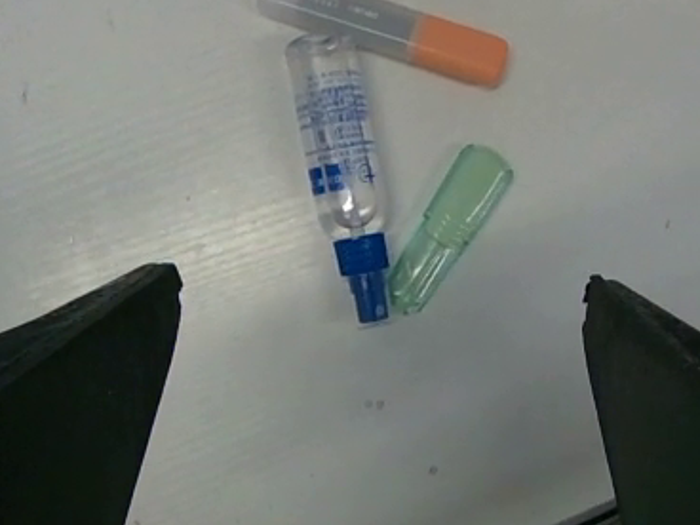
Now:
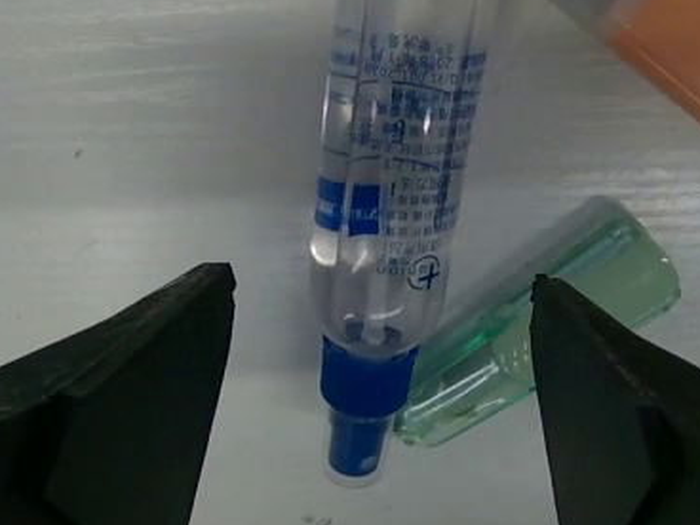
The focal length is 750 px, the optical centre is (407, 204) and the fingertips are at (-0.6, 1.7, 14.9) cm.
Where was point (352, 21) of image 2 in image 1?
[298, 84]
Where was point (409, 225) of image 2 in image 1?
[350, 149]
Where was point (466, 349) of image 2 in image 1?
[417, 241]
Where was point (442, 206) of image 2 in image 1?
[363, 139]
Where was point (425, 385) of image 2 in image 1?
[401, 271]
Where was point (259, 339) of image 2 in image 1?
[303, 280]
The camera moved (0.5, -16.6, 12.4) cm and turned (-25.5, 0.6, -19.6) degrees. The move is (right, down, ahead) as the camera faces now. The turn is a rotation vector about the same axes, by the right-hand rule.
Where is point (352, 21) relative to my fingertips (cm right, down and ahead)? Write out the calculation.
In image 1: (298, 84)
Lens distortion: small
With the camera's turn undone = (298, 84) rotated by (25.5, -0.6, 19.6) degrees = (388, -348)
Disparity in y = -348 - 21 = -369 px
Pixels from centre = -348 - 204 = -552 px
Depth = (focal length * move down - pixels from centre * move ahead) / disparity = (750 * (-16.6) - (-552) * 12.4) / (-369) = (-12450 - (-6844.8)) / (-369) = -5605.2 / (-369) = 15.2 cm
Right of the camera = (x - centre x) * depth / focal length = (352 - 407) * 15.2 / 750 = -1.1 cm
Down from the camera = (y - centre y) * depth / focal length = (21 - 204) * 15.2 / 750 = -3.7 cm
Offset = (right, down, depth) - fingertips = (-1.1, -3.7, 15.2) - (-0.6, 1.7, 14.9) = (-0.5, -5.4, 0.3) cm
If I closed now, would that point be between the fingertips? no
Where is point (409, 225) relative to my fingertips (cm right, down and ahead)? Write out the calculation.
In image 1: (350, 149)
Lens distortion: small
With the camera's turn undone = (350, 149) rotated by (25.5, -0.6, 19.6) degrees = (421, -238)
Disparity in y = -238 - 225 = -463 px
Pixels from centre = -238 - 204 = -442 px
Depth = (focal length * move down - pixels from centre * move ahead) / disparity = (750 * (-16.6) - (-442) * 12.4) / (-463) = (-12450 - (-5480.8)) / (-463) = -6969.2 / (-463) = 15.1 cm
Right of the camera = (x - centre x) * depth / focal length = (409 - 407) * 15.1 / 750 = 0.0 cm
Down from the camera = (y - centre y) * depth / focal length = (225 - 204) * 15.1 / 750 = 0.4 cm
Offset = (right, down, depth) - fingertips = (0.0, 0.4, 15.1) - (-0.6, 1.7, 14.9) = (0.6, -1.3, 0.2) cm
If I closed now, would that point be between the fingertips? maybe
